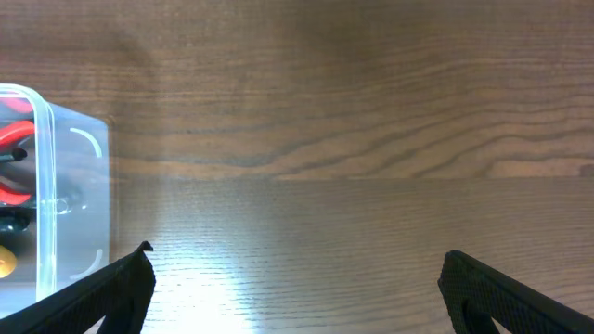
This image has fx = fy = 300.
Input: What side-to-side motion aligns the claw with the container at <75, 172>? Answer in a sentence.
Output: Centering the tool tip on the container at <75, 172> calls for a sideways translation of 0.213 meters left.
Input: Distance from the jaw tips to the container at <75, 172> along the approach axis? Answer in a sentence.
Output: To be level with the container at <75, 172>, the gripper must still advance 0.187 meters.
